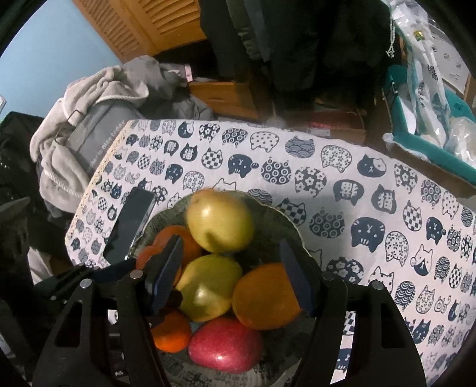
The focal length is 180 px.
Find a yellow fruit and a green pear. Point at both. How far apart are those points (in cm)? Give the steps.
Yellow fruit: at (208, 286), depth ≈ 15.2 cm
Green pear: at (220, 220), depth ≈ 17.4 cm
Offset across the image ≈ 6.0 cm
Depth offset = 17.4 - 15.2 = 2.2 cm
Total distance = sqrt(offset across the image^2 + depth offset^2) = sqrt(6.0^2 + 2.2^2) = 6.4 cm
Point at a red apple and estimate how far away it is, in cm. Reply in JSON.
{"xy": [226, 345], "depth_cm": 11.6}
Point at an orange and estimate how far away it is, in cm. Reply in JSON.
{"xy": [265, 298], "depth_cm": 12.0}
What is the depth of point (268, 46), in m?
0.297
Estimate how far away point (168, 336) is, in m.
0.116
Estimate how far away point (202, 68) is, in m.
0.717
